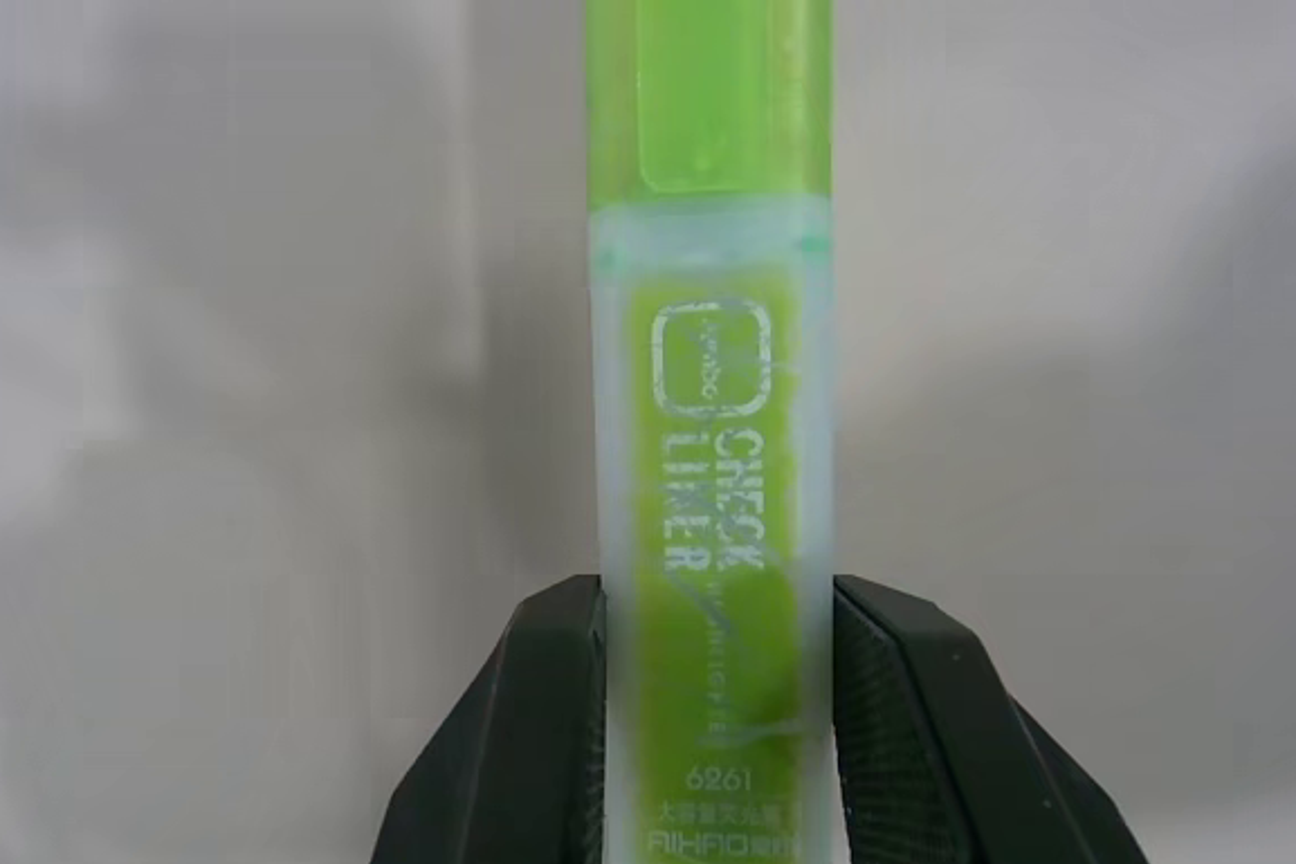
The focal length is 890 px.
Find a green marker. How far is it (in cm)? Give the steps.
Location: (710, 90)
Opposite edges: (601, 465), (830, 463)
Apparent span = √((830 - 601)² + (465 - 463)²) = 229 px
Real span ≈ 2.3 cm
Distance = focal length · real span / apparent span = 890 · 2.3 / 229 = 8.9 cm
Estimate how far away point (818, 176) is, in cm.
8.5
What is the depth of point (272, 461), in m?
0.13
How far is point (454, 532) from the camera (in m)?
0.13
